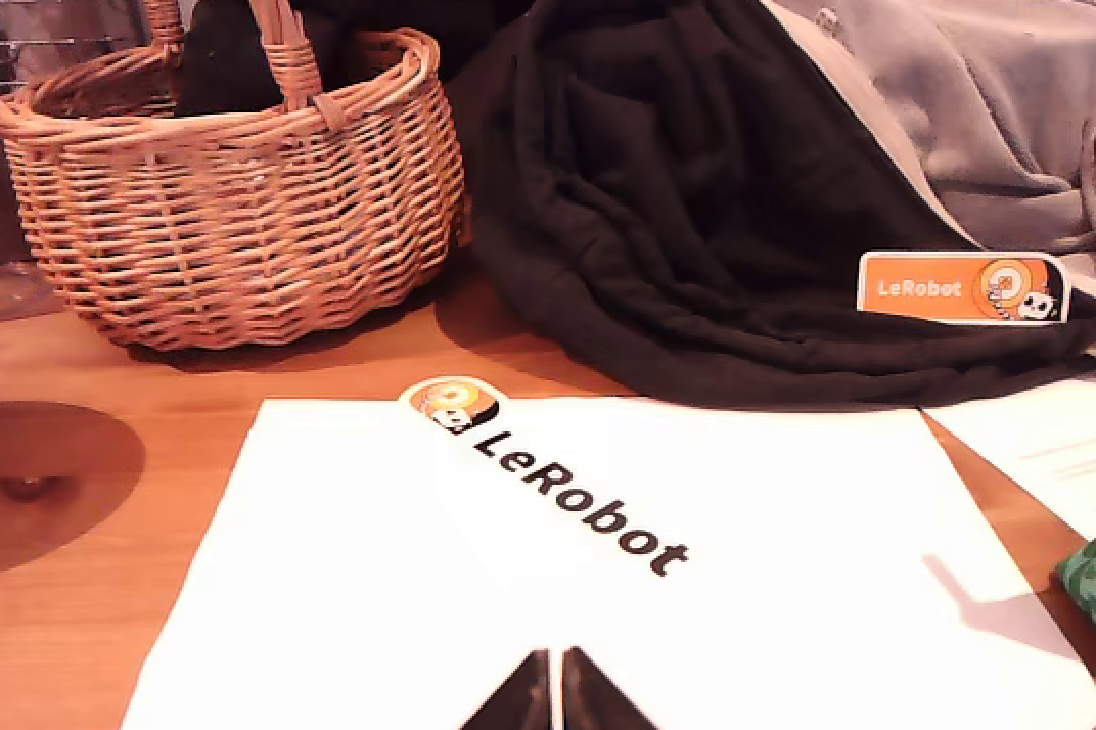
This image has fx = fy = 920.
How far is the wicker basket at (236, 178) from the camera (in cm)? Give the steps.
True size ≈ 21.0 cm
Edge pixels: (17, 200), (450, 110)
Apparent size = √((450 - 17)² + (200 - 110)²) = 442 px
Depth = focal length × true size / apparent size = 920 × 21.0 / 442 = 43.7 cm
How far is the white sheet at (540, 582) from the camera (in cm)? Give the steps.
True size ≈ 29.5 cm
Edge pixels: (184, 588), (1020, 575)
Apparent size = √((1020 - 184)² + (588 - 575)²) = 836 px
Depth = focal length × true size / apparent size = 920 × 29.5 / 836 = 32.5 cm
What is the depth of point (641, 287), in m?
0.428
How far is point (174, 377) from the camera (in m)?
0.456
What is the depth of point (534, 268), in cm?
43.2
